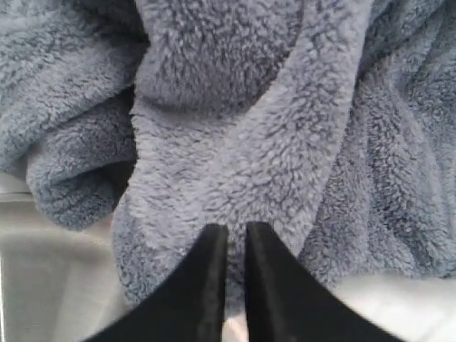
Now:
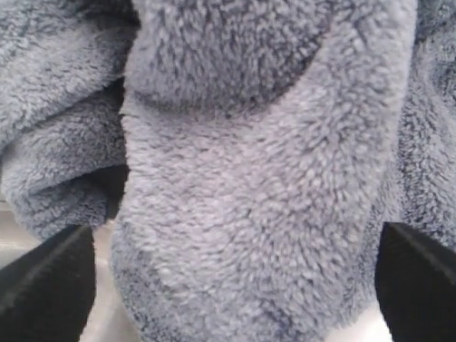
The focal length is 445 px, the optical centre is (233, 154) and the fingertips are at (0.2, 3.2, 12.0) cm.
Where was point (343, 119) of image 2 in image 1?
[299, 111]
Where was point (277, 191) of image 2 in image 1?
[243, 168]
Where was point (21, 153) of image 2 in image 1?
[45, 150]
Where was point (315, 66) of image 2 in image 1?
[281, 71]
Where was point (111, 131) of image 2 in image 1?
[120, 132]
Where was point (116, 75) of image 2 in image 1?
[126, 85]
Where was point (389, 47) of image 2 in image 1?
[339, 58]
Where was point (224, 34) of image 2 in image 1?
[216, 51]
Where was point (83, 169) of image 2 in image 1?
[97, 163]
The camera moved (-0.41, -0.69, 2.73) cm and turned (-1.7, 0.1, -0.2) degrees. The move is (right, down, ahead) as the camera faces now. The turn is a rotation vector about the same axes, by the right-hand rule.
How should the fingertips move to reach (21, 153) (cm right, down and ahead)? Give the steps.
In image 1: (45, 150)
Lens distortion: small
Without the rotation = (45, 150) rotated by (1.7, -0.1, 0.2) degrees = (44, 136)
Shift in x = 44 - 21 = 23 px
Pixels from centre = 44 - 233 = -189 px
Depth = (focal length * move right - pixels from centre * move ahead) / shift = (445 * (-0.41) - (-189) * 2.73) / 23 = (-182.45 - (-515.97)) / 23 = 333.52 / 23 = 14.5 cm
Right of the camera = (x - centre x) * depth / focal length = (21 - 233) * 14.5 / 445 = -6.9 cm
Down from the camera = (y - centre y) * depth / focal length = (153 - 154) * 14.5 / 445 = 0.0 cm
Offset = (right, down, depth) - fingertips = (-6.9, 0.0, 14.5) - (0.2, 3.2, 12.0) = (-7.1, -3.2, 2.5) cm
If I closed now, would that point be between the fingertips? no
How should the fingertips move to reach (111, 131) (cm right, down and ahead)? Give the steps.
In image 1: (120, 132)
Lens distortion: small
Without the rotation = (120, 132) rotated by (1.7, -0.1, 0.2) degrees = (119, 118)
Shift in y = 118 - 131 = -13 px
Pixels from centre = 118 - 154 = -36 px
Depth = (focal length * move down - pixels from centre * move ahead) / shift = (445 * (-0.69) - (-36) * 2.73) / (-13) = (-307.05 - (-98.28)) / (-13) = -208.77 / (-13) = 16.1 cm
Right of the camera = (x - centre x) * depth / focal length = (111 - 233) * 16.1 / 445 = -4.4 cm
Down from the camera = (y - centre y) * depth / focal length = (131 - 154) * 16.1 / 445 = -0.8 cm
Offset = (right, down, depth) - fingertips = (-4.4, -0.8, 16.1) - (0.2, 3.2, 12.0) = (-4.6, -4.0, 4.1) cm
If I closed now, would that point be between the fingertips? no
